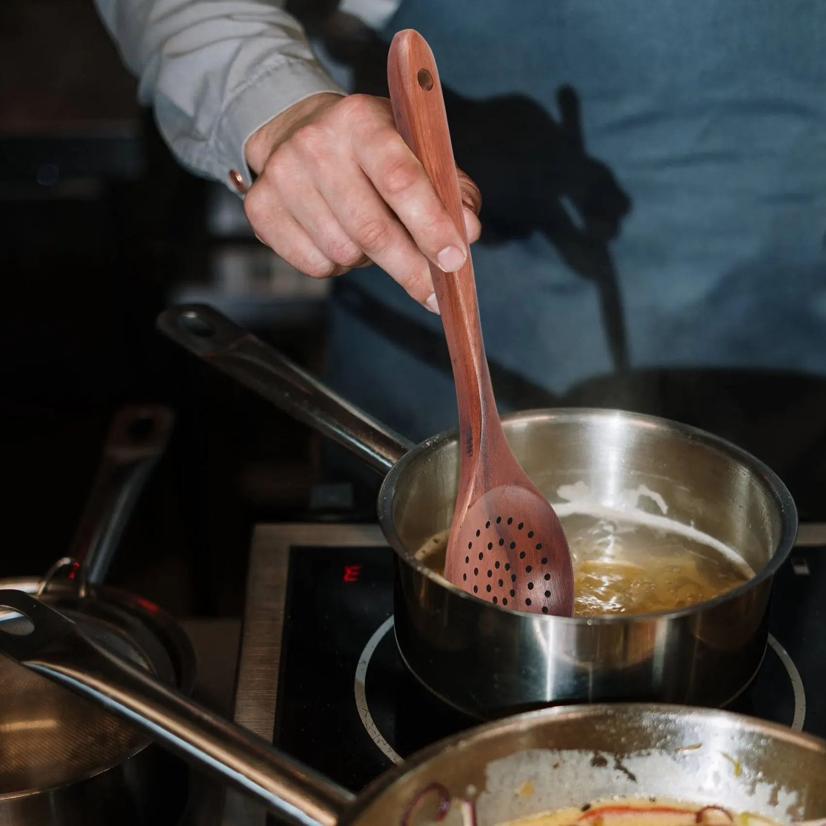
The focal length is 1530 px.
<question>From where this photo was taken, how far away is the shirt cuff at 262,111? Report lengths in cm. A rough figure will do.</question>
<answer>87 cm</answer>
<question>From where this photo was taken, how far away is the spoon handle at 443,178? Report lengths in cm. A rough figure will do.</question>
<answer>70 cm</answer>
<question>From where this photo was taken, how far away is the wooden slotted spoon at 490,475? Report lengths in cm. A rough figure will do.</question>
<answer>74 cm</answer>
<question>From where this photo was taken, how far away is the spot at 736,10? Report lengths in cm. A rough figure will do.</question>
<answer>97 cm</answer>
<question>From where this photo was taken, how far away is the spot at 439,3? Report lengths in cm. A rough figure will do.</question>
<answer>99 cm</answer>
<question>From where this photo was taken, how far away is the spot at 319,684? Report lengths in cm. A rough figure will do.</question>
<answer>73 cm</answer>
